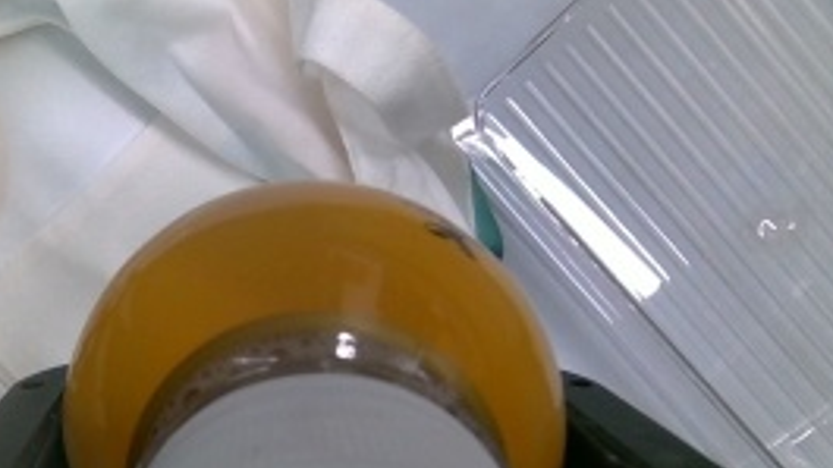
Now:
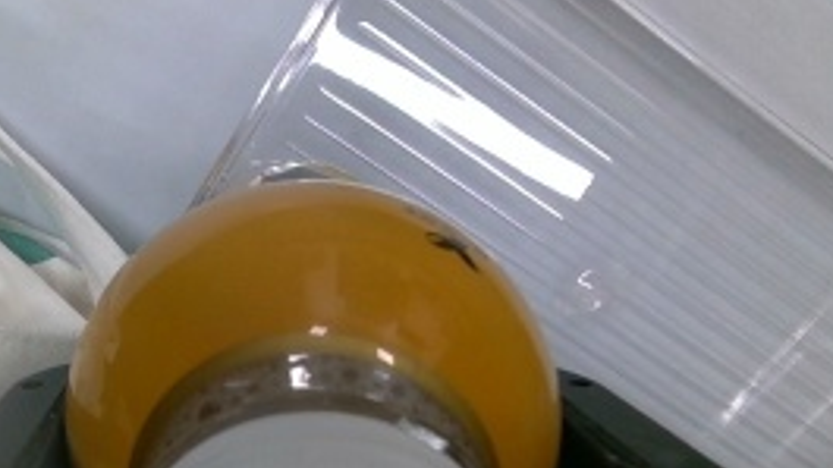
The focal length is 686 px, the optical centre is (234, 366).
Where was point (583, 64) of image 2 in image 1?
[828, 36]
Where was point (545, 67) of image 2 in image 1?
[795, 33]
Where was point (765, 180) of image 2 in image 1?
out of view
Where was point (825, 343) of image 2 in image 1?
out of view
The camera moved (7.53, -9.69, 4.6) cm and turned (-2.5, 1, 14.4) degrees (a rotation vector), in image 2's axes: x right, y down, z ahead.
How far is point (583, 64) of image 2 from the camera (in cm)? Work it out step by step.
In image 1: (828, 36)
Lens distortion: small
With the camera's turn undone = (828, 36) rotated by (2.5, -1, -14.4) degrees = (718, -136)
Disparity in y = -136 - 64 = -200 px
Pixels from centre = -136 - 366 = -502 px
Depth = (focal length · move down - pixels from centre · move ahead) / disparity = (686 · (-9.69) - (-502) · 4.6) / (-200) = (-6647.34 - (-2309.2)) / (-200) = -4338.14 / (-200) = 21.7 cm
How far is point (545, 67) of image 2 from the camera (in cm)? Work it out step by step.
In image 1: (795, 33)
Lens distortion: small
With the camera's turn undone = (795, 33) rotated by (2.5, -1, -14.4) degrees = (685, -131)
Disparity in y = -131 - 67 = -198 px
Pixels from centre = -131 - 366 = -497 px
Depth = (focal length · move down - pixels from centre · move ahead) / disparity = (686 · (-9.69) - (-497) · 4.6) / (-198) = (-6647.34 - (-2286.2)) / (-198) = -4361.14 / (-198) = 22.0 cm
